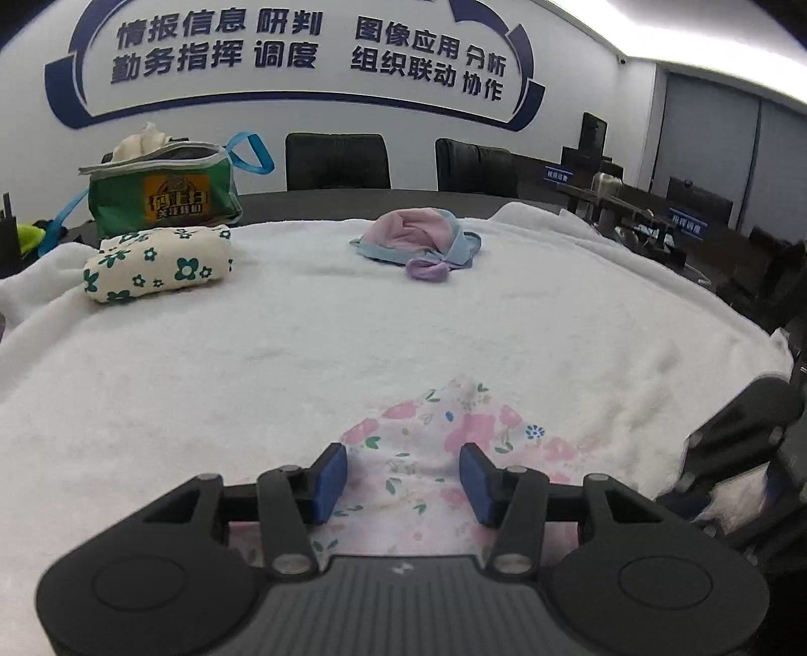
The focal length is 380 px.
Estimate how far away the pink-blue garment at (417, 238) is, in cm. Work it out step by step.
Real span ≈ 13.4 cm
Endpoints: (376, 220), (472, 262)
Apparent span = sqrt((472 - 376)^2 + (262 - 220)^2) = 105 px
Distance from the camera = focal length * real span / apparent span = 380 * 13.4 / 105 = 48.5 cm
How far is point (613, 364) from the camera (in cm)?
30.6
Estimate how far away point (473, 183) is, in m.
1.602
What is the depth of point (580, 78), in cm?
265.5
